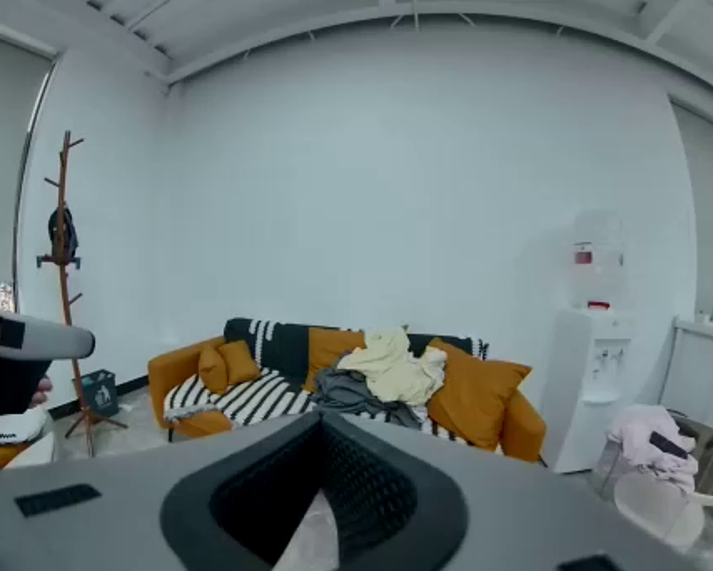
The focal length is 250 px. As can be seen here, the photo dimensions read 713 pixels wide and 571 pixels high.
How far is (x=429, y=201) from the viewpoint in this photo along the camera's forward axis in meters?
1.311

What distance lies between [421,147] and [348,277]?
2.745ft

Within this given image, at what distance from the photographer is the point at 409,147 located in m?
1.317

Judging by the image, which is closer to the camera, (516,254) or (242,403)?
(242,403)

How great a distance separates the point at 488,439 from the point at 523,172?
1.294 meters

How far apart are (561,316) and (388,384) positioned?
1024mm

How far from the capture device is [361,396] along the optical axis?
3.187ft

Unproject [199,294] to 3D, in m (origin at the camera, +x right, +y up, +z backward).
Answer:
(-1.134, -0.063, -1.622)

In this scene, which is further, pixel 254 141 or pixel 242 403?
pixel 254 141

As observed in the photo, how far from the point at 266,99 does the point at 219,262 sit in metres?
1.205

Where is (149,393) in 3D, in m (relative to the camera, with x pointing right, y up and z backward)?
(-1.563, -0.830, -1.461)

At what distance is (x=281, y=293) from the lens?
1489mm

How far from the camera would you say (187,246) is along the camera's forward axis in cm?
163.3

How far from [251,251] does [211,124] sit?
111.4cm

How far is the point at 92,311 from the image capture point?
1187 mm

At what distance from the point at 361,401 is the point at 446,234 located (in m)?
0.925

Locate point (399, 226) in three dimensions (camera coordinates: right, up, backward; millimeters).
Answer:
(236, 319, -1347)

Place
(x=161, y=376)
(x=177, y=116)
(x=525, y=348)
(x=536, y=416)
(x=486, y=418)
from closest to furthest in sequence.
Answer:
(x=536, y=416) → (x=486, y=418) → (x=161, y=376) → (x=525, y=348) → (x=177, y=116)

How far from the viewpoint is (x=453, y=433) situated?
0.847 m

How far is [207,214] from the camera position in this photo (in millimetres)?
1586

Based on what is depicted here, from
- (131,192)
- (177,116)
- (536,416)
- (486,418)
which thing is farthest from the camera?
(177,116)

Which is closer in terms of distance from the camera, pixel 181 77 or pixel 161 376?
pixel 161 376

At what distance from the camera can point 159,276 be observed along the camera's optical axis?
1709mm
